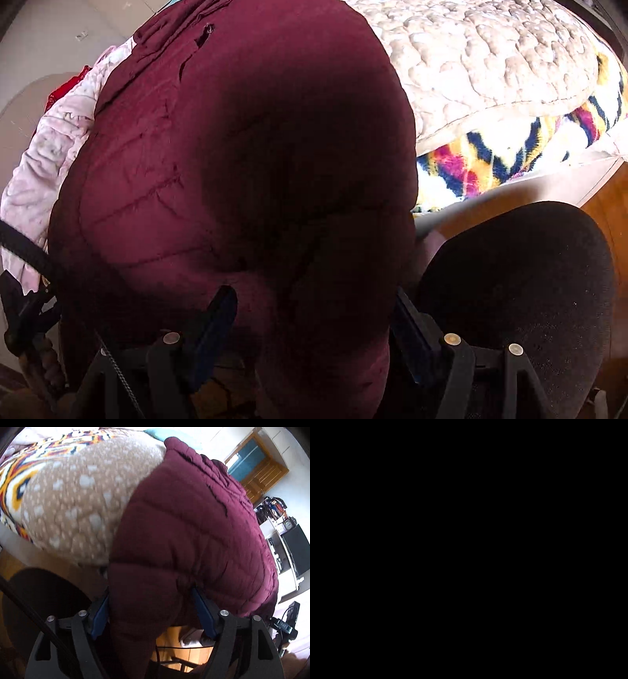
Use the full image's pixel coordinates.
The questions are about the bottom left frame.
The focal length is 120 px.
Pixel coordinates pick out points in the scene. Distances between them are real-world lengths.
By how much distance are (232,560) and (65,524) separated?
186mm

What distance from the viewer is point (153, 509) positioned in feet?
0.336

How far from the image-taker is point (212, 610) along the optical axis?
2.93 inches

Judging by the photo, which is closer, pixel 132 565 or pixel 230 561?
pixel 132 565

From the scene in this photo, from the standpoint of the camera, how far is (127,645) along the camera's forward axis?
7.9cm

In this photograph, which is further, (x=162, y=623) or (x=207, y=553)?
(x=207, y=553)

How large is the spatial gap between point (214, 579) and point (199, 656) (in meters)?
0.679

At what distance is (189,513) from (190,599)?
0.280 feet

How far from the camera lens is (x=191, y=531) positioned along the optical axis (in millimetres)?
116

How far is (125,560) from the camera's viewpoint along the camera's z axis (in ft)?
0.294

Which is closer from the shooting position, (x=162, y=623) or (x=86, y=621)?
(x=86, y=621)

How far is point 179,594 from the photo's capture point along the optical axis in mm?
100

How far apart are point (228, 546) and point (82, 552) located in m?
0.163

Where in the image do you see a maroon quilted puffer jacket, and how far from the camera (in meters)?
[195,522], 0.118 meters

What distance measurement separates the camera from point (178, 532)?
106 mm

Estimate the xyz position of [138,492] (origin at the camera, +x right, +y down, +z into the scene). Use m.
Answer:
(-0.016, -0.057, 0.106)

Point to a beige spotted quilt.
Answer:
(76,492)

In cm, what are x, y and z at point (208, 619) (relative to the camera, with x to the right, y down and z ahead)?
(3.7, 4.6, 7.0)

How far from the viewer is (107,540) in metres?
0.096
